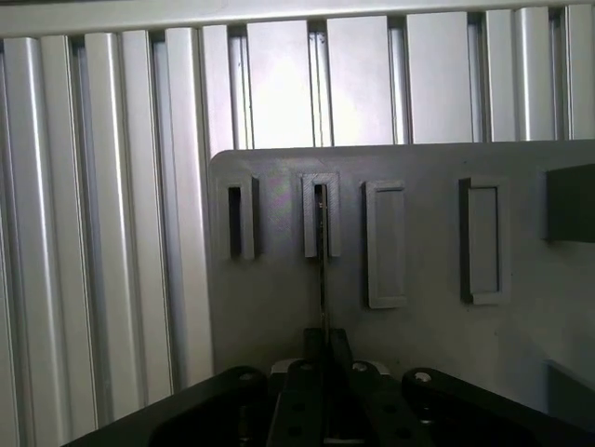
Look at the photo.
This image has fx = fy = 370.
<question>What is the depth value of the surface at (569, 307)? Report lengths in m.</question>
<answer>Roughly 0.18 metres.</answer>
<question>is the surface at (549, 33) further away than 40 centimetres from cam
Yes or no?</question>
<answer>no</answer>
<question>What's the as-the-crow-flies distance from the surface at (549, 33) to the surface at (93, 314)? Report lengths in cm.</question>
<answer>Around 27 centimetres, point to point.</answer>
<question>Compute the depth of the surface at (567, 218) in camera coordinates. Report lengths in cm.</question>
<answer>Roughly 16 centimetres from the viewpoint.</answer>
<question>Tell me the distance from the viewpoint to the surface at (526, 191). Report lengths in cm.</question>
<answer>17 centimetres, roughly.</answer>
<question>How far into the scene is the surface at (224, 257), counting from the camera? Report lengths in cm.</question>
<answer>Roughly 17 centimetres.</answer>
